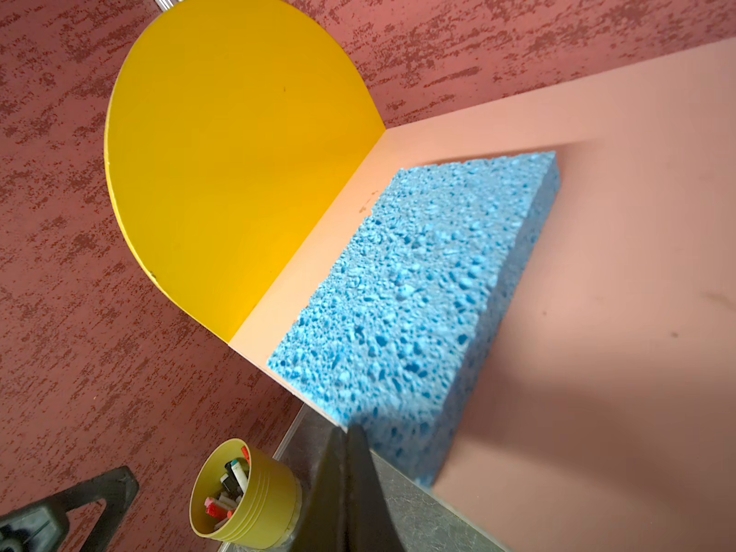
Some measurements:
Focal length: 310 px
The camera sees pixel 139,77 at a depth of 0.134 m.
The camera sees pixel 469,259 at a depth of 0.111 m.
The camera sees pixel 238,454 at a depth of 0.498 m.
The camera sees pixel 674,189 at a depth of 0.111 m.
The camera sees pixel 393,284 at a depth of 0.121 m.
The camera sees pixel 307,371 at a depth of 0.119 m.
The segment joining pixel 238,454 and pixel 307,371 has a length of 0.487 m.
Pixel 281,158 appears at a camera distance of 0.192 m.
